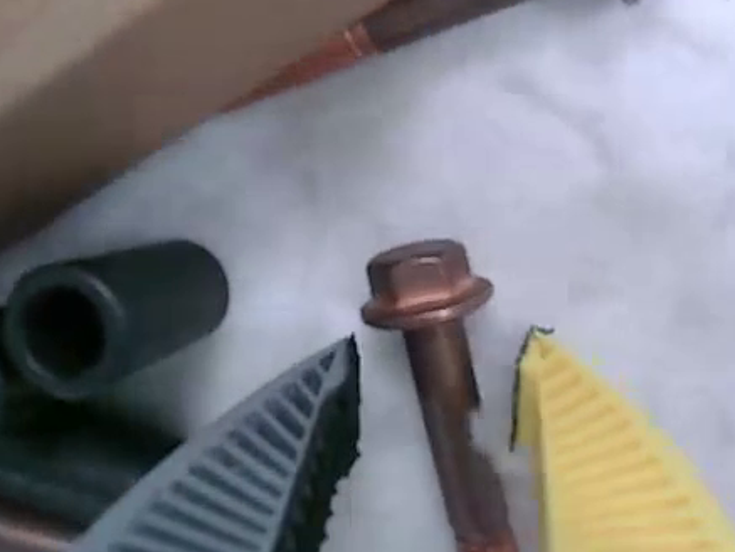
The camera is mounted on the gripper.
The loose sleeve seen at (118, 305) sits 116 mm from the camera.
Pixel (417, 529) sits 147 mm from the camera.
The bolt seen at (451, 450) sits 130 mm from the camera.
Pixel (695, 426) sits 130 mm from the camera.
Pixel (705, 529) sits 90 mm from the camera.
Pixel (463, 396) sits 128 mm from the camera.
